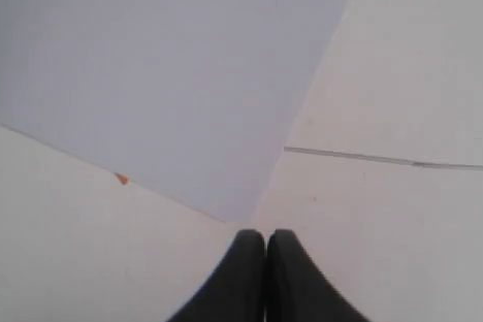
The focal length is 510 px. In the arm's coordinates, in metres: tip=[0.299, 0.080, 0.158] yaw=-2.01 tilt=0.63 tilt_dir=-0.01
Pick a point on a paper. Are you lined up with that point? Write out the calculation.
Paper: at (152, 51)
Going straight down, the gripper lands at: (341, 275)
Error right in the image ≈ -0.127 m
Error up in the image ≈ 0.147 m
Image right, in the arm's axes = (cos(yaw), sin(yaw)) = (cos(-2.01), sin(-2.01)) = (-0.425, -0.905)
Image up, in the arm's axes = (-sin(yaw), cos(yaw)) = (0.905, -0.425)
Move = error right * image right + error up * image up = -0.127 * (-0.425, -0.905) + 0.147 * (0.905, -0.425) = (0.187, 0.052) m
Target = tip + move = (0.299, 0.080) + (0.187, 0.052) = (0.486, 0.132) m
Distance to move = sqrt(0.187^2 + 0.052^2) = 0.194 m
Lined up (within 0.02 m)? 0.194 >= 0.02, so no
